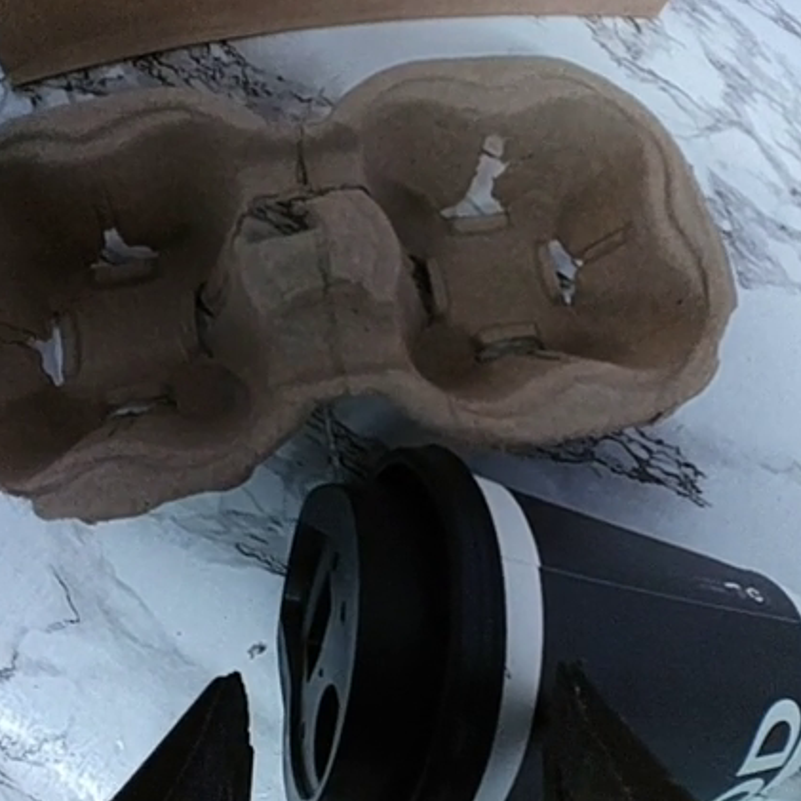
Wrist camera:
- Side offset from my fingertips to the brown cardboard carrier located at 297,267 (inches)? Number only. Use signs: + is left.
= +0.8
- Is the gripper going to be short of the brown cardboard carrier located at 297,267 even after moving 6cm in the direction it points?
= Yes
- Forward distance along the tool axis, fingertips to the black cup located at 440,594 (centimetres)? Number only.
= 1.2
